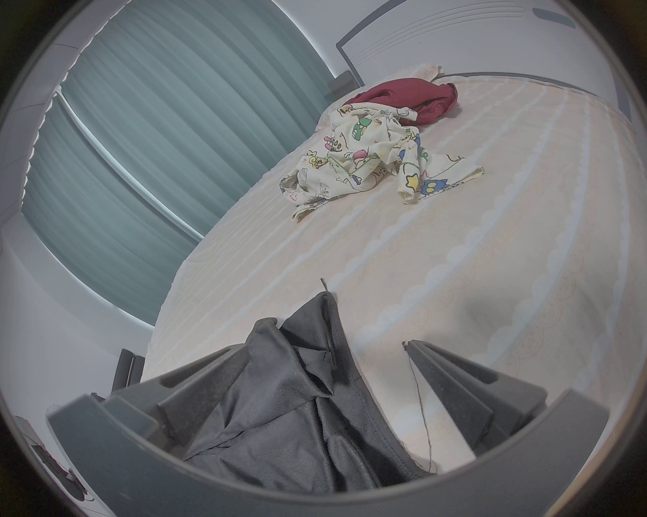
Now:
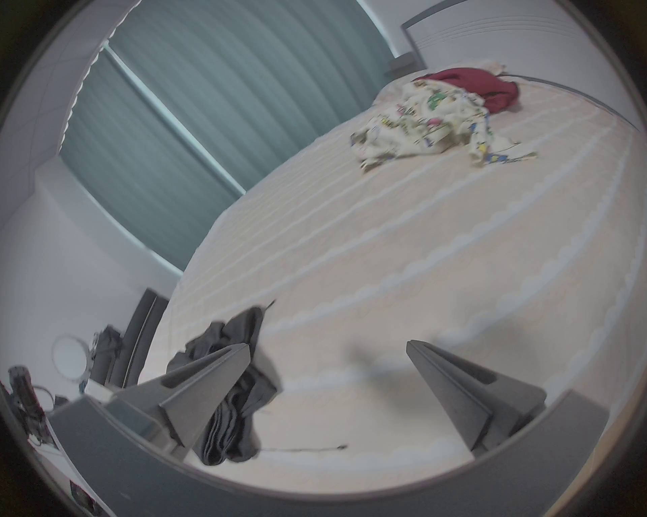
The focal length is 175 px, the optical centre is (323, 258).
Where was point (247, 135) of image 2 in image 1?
[196, 178]
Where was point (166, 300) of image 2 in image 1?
[142, 357]
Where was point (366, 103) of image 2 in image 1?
[310, 129]
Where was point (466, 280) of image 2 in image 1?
[396, 367]
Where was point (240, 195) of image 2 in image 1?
[198, 241]
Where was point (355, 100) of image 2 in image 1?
[299, 128]
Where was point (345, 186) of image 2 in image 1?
[280, 240]
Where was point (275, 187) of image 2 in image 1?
[225, 236]
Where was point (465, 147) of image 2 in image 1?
[397, 179]
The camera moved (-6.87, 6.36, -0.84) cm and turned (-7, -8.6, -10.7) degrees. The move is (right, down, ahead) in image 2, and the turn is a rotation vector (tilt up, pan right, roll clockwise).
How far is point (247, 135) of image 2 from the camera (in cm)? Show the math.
Match in image 1: (196, 178)
Lens distortion: too large to triangulate
Depth by eye ≈ 117.6 cm
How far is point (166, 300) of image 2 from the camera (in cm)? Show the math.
Match in image 1: (142, 357)
Lens distortion: too large to triangulate
Depth by eye ≈ 166.8 cm
